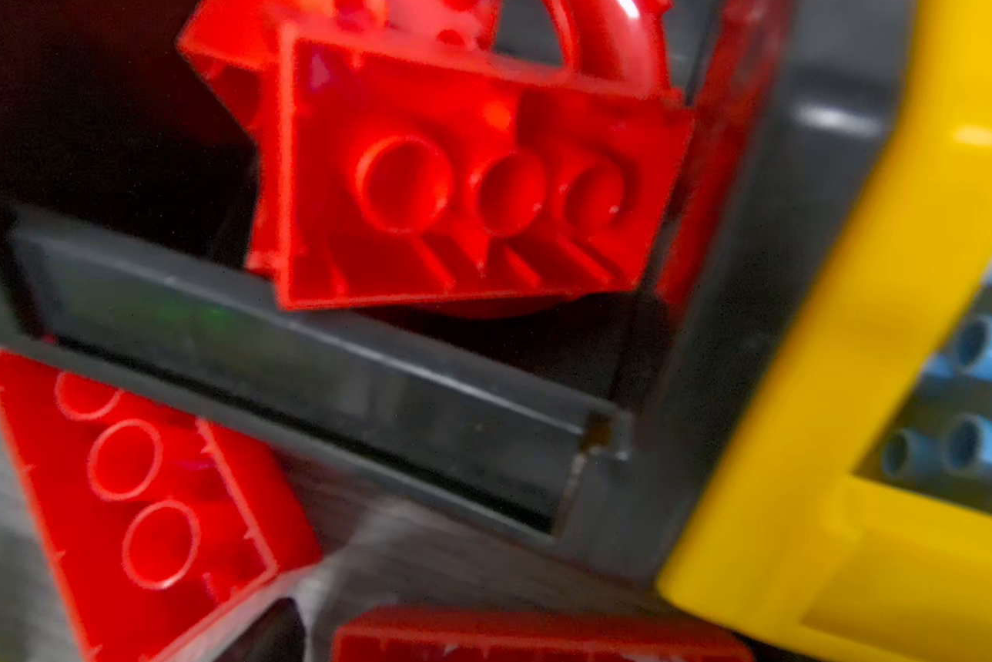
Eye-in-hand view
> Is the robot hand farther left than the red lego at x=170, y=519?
no
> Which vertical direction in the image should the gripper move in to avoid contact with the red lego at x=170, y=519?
down
